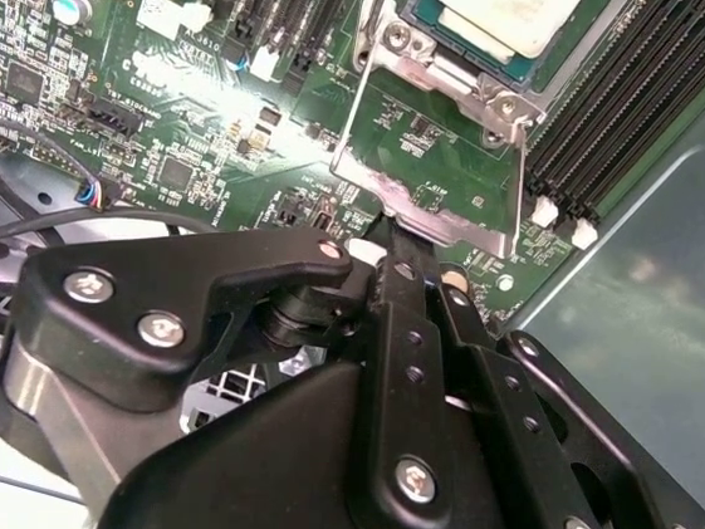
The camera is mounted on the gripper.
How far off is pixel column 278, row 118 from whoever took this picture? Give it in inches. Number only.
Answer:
7.3
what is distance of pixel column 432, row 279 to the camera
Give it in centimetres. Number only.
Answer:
13.7
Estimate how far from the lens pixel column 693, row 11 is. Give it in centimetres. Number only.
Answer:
16.1
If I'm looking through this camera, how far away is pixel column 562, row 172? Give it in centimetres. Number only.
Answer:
19.1
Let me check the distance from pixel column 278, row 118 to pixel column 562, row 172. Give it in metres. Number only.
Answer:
0.111
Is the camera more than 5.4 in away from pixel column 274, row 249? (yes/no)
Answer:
No.
